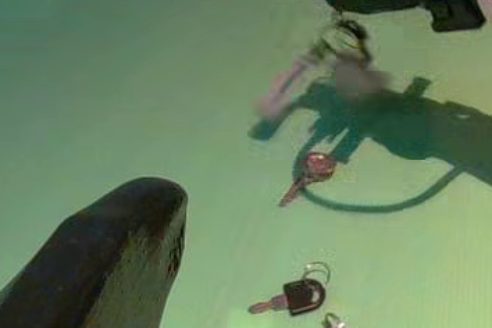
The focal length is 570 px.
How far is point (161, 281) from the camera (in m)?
0.091
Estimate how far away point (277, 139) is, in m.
0.387
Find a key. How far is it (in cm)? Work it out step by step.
Position in the image: (303, 295)
Opposite edges: (251, 313), (324, 289)
Size in the image = √((324 - 251)² + (313 - 289)²) = 77 px
Physical size ≈ 4.0 cm
Distance from the camera = focal length · physical size / size in the image = 570 · 4.0 / 77 = 29.6 cm
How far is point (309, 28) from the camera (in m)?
0.483
